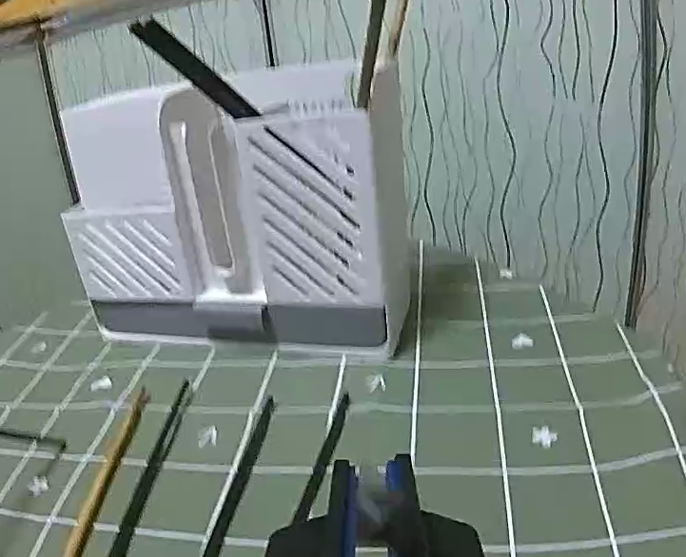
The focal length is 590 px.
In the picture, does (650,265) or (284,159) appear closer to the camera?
(284,159)

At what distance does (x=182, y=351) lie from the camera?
1.360ft

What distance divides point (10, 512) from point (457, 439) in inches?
10.33

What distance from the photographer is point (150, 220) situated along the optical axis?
0.378 metres

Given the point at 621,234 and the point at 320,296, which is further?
the point at 621,234

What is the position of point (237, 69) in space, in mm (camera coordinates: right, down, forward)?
(-140, -278, 734)

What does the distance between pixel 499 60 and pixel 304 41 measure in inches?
9.41

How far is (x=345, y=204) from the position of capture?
1.108ft

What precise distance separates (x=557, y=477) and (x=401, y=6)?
0.304 m

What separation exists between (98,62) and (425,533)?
91.5cm

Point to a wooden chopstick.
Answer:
(95, 502)

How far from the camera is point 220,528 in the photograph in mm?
262

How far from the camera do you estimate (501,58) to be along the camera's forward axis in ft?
1.954

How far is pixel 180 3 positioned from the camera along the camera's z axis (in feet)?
2.366

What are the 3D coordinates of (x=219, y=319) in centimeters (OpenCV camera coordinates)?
(-8.5, 2.7, 39.4)

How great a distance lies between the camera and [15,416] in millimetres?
364

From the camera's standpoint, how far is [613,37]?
0.530 meters

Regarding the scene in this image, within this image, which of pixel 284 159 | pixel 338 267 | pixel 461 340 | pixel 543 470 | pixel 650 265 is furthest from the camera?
pixel 650 265
